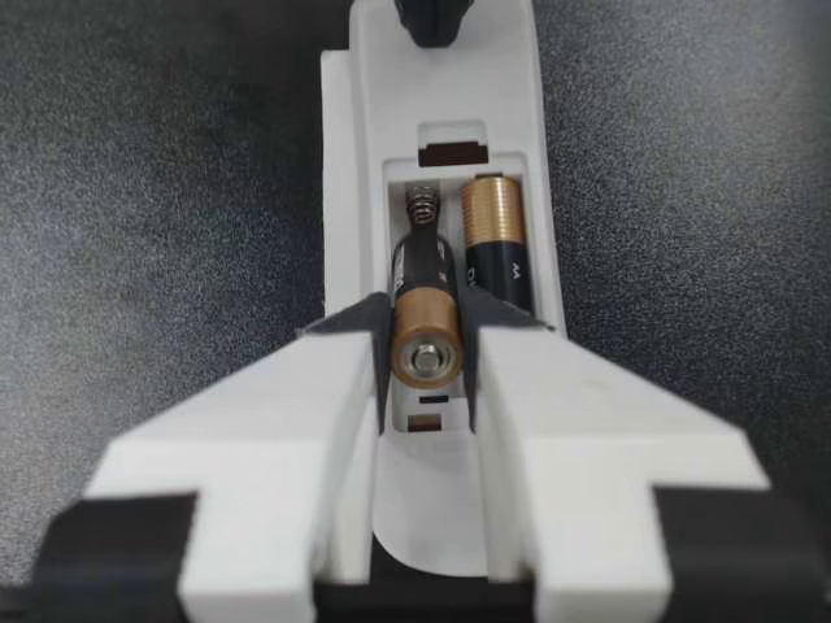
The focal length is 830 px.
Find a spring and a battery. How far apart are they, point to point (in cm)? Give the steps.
Spring: pixel (422, 197), depth ~ 18.8 cm
Battery: pixel (491, 200), depth ~ 18.5 cm
Difference in the image plane ~ 1.5 cm
Depth difference = 18.8 - 18.5 = 0.3 cm
Distance = sqrt(difference in the image plane**2 + depth difference**2) = sqrt(1.5**2 + 0.3**2) = 1.5 cm
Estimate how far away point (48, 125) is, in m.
0.217
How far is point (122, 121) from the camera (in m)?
0.218
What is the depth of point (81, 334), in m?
0.199
